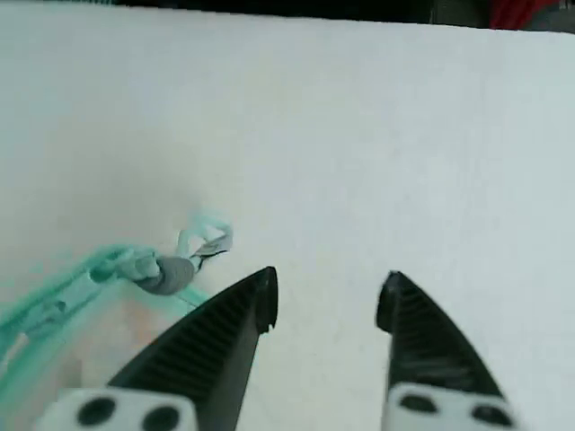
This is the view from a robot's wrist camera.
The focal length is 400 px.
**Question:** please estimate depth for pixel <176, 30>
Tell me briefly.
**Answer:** It's roughly 39.6 centimeters from the lens.

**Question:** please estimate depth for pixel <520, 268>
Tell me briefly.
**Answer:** It's roughly 32.6 centimeters from the lens.

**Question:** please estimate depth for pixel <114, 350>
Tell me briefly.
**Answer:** It's roughly 33.2 centimeters from the lens.

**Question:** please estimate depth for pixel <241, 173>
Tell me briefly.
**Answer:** It's roughly 35.8 centimeters from the lens.

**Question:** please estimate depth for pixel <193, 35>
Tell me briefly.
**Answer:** It's roughly 39.4 centimeters from the lens.

